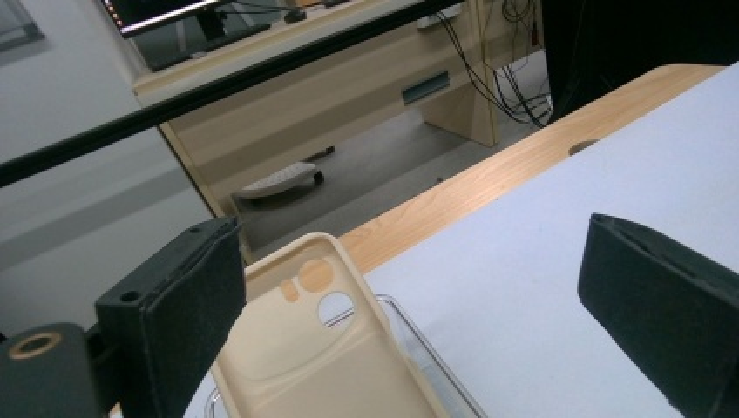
Q1. What's the z-distance of pixel <485, 75> from the camera? Tell me briefly.
A1. Maybe 157.4 cm.

Q2. What's the z-distance of the case at <319, 357> from the camera? Tell me briefly.
A2. Maybe 18.2 cm.

Q3. What's the z-distance of pixel <216, 303> from the camera? Tell me briefly.
A3. Maybe 7.9 cm.

Q4. What's the z-distance of pixel <527, 330> from the camera? Tell me briefly.
A4. Maybe 24.0 cm.

Q5. What's the z-distance of pixel <213, 235> from the camera? Tell me briefly.
A5. Maybe 8.1 cm.

